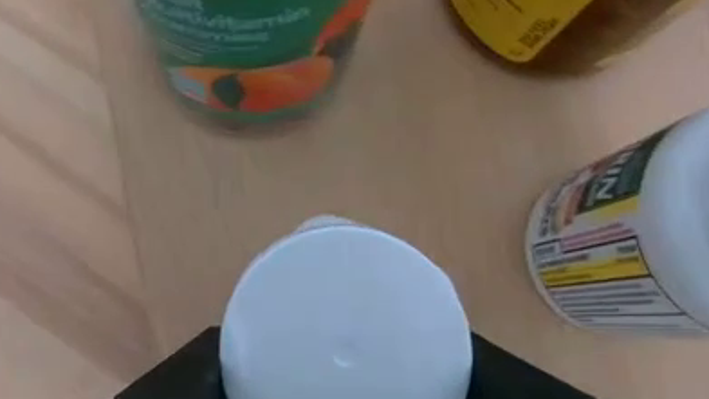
Which is farther out, the white-capped bottle located at x=343, y=354 or pixel x=118, y=130? -> Pixel x=118, y=130
how far is it the white-capped bottle located at x=343, y=354 to pixel x=136, y=148 -> About 0.115 meters
For this image, determine the depth of pixel x=91, y=105. -> About 0.218 meters
In terms of distance from the camera, does pixel x=62, y=47 exceed pixel x=161, y=286? Yes or no? -> Yes
Checking: how far is pixel x=165, y=233 from pixel x=250, y=111? -> About 0.045 meters
I need to know if pixel x=136, y=148 is closer than 0.08 meters to the camera. Yes or no? -> No
